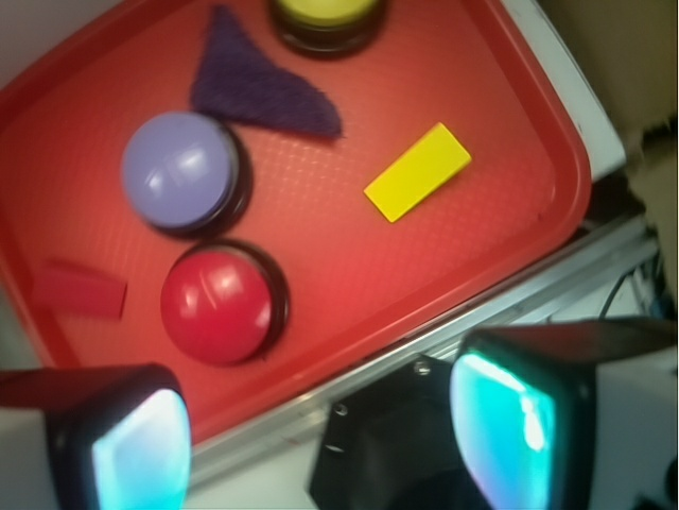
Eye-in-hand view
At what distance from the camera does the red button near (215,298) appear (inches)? Along the camera's viewing axis, the red button near (215,298) is 8.5in out.
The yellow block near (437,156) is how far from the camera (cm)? The z-distance from the camera to the yellow block near (437,156) is 22.8cm.
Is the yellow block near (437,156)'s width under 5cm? yes
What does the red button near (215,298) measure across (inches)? The width of the red button near (215,298) is 2.8in.
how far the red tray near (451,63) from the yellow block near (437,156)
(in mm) The distance from the red tray near (451,63) to the yellow block near (437,156) is 81mm.
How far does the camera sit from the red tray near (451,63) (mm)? The z-distance from the camera to the red tray near (451,63) is 248mm.
